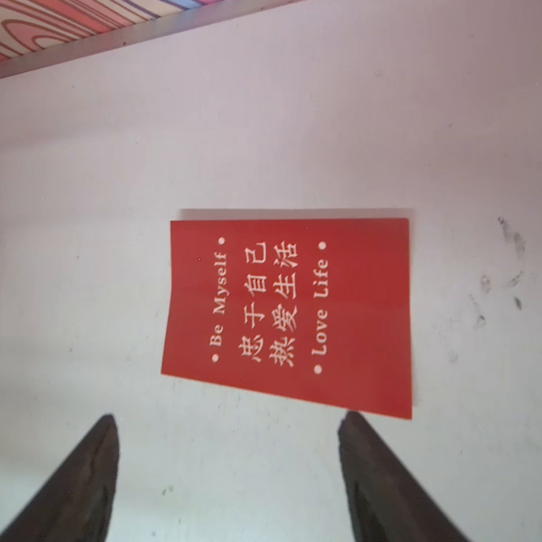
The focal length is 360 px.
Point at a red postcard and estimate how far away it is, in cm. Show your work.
Pixel: (288, 320)
Edges: (168, 318), (409, 318)
Size in pixels = 409 − 168 = 241 px
Physical size ≈ 14.5 cm
Distance = focal length × physical size ÷ size in pixels = 360 × 14.5 ÷ 241 = 21.7 cm
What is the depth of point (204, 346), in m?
0.230
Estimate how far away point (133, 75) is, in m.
0.303
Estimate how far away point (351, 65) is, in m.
0.232
